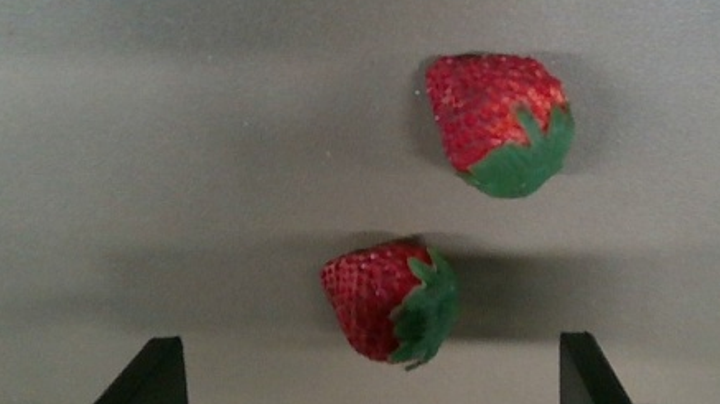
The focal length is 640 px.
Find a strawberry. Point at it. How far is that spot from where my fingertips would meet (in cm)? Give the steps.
Where the fingertips would meet: at (373, 348), depth ~ 16.4 cm
Strawberry: at (391, 291), depth ~ 15.5 cm
Forward = object depth - fingertip depth = 15.5 - 16.4 = -0.9 cm
Right of the fingertips ~ 0.5 cm
Down from the fingertips ~ -1.7 cm
Distance = sqrt(forward**2 + right**2 + down**2) = sqrt((-0.9)**2 + 0.5**2 + (-1.7)**2) = 2.0 cm
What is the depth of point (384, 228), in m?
0.173
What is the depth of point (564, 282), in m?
0.174
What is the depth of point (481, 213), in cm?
17.0
